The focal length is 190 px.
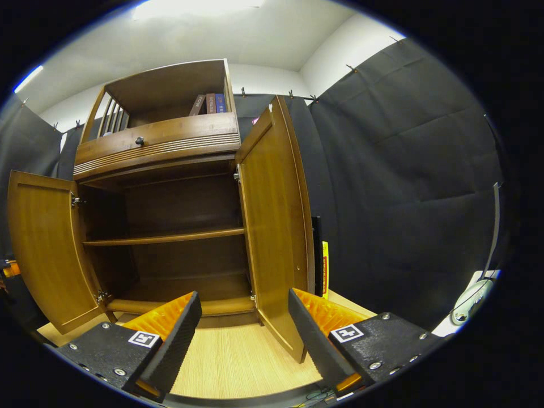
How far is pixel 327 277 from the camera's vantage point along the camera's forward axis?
1.911 feet

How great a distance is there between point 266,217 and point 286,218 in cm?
8.8

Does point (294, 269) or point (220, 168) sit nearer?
point (294, 269)

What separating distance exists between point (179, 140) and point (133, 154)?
6.02 inches

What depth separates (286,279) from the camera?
27.1cm

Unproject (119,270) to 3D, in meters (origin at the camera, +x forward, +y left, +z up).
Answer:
(0.521, 0.646, -0.331)

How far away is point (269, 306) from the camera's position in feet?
1.211

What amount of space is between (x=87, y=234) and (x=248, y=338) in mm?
661

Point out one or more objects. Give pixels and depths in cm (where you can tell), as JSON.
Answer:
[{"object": "yellow book", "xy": [325, 266]}, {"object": "brown wooden shoe cabinet", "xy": [160, 147], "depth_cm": 42.0}]

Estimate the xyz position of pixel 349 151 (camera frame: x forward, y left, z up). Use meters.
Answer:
(1.068, -0.521, 0.389)

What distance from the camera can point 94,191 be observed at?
1.388 ft

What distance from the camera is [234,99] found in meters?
1.124

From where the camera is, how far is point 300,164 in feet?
0.710

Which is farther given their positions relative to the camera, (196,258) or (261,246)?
(196,258)

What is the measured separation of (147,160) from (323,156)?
1112mm

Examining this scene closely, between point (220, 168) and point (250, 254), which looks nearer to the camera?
point (250, 254)

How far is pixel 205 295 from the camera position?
0.572 meters

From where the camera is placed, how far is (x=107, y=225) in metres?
0.496
